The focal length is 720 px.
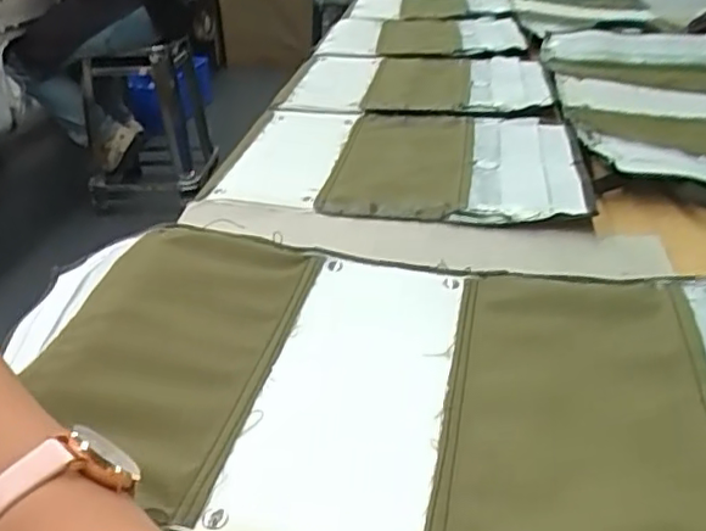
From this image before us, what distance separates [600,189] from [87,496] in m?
0.500

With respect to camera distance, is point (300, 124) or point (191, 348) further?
point (300, 124)

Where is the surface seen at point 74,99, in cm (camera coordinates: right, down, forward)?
(-87.9, -52.5, 226.9)

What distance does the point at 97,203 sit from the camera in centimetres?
246.1

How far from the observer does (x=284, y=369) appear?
1.699ft

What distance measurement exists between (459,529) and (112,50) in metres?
2.121

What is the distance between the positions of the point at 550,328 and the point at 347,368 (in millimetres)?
162

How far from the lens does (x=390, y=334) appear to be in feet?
1.612

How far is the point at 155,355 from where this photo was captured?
36.9 cm

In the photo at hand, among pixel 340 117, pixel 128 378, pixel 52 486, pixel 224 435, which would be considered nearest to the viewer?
pixel 52 486

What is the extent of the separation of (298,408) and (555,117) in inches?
16.86

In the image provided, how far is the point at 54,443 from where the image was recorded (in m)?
0.223

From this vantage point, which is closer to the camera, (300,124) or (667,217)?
(667,217)

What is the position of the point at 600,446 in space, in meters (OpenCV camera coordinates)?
(0.109, 0.079, 0.315)

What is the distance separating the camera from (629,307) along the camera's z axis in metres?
0.401

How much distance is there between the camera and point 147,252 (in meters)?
0.448

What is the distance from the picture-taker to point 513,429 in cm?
33.2

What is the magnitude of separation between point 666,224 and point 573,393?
287 mm

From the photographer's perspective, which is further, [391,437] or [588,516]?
[391,437]

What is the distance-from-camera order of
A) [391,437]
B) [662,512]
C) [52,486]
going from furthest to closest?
[391,437] > [662,512] > [52,486]

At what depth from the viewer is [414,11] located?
1.257 meters

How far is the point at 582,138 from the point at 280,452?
1.289 feet

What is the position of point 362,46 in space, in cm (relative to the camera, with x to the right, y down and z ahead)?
(1.3, -31.6, 103.8)
